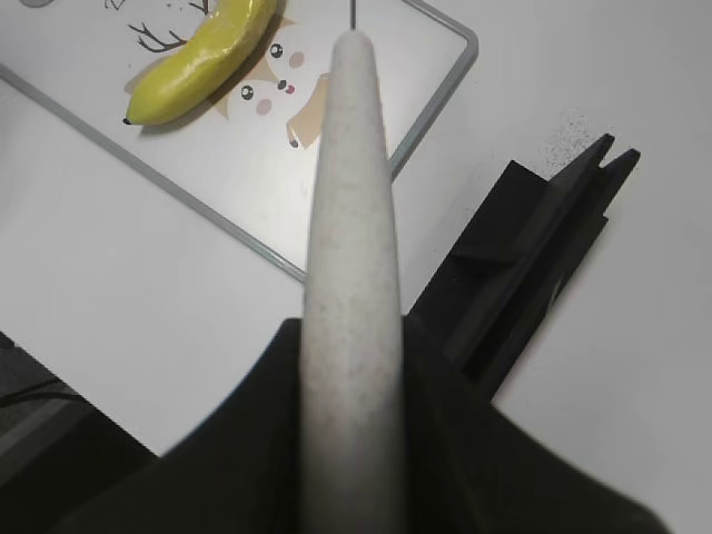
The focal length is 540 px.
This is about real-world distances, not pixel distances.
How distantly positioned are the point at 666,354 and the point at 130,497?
38.9cm

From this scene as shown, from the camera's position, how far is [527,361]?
377 mm

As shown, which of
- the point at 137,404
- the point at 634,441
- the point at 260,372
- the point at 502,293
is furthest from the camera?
the point at 137,404

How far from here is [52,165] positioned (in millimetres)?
422

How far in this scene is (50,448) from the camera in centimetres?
68.1

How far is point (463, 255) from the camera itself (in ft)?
1.164

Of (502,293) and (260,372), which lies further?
(502,293)

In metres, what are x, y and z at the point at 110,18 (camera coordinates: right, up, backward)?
(-0.190, 0.175, -0.423)

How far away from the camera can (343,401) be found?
9.0 centimetres

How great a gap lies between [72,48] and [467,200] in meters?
0.324

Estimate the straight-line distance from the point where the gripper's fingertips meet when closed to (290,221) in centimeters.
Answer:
28.2

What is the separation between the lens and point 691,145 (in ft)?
1.255

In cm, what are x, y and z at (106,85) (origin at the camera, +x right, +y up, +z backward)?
(-19.2, 12.3, -41.9)

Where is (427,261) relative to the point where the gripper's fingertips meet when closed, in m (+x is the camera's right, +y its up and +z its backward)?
(0.051, 0.014, -0.269)

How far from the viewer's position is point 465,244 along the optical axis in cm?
38.3

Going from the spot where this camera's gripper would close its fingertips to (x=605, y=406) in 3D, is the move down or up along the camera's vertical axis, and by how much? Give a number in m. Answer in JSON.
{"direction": "down", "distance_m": 0.082}

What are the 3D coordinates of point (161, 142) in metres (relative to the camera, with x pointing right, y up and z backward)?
(-0.147, 0.077, -0.411)

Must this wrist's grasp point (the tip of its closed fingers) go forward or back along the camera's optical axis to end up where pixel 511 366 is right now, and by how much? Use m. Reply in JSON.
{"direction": "forward", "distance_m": 0.253}

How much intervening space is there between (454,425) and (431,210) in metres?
0.324

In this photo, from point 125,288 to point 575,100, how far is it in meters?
0.355

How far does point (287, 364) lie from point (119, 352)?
1.159 ft

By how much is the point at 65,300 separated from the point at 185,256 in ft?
0.317

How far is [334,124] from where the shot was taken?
0.420 feet

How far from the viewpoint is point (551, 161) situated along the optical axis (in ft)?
1.281

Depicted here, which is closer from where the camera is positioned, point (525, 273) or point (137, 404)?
point (525, 273)

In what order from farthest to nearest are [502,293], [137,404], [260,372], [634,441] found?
[137,404], [634,441], [502,293], [260,372]

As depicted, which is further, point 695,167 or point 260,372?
point 695,167
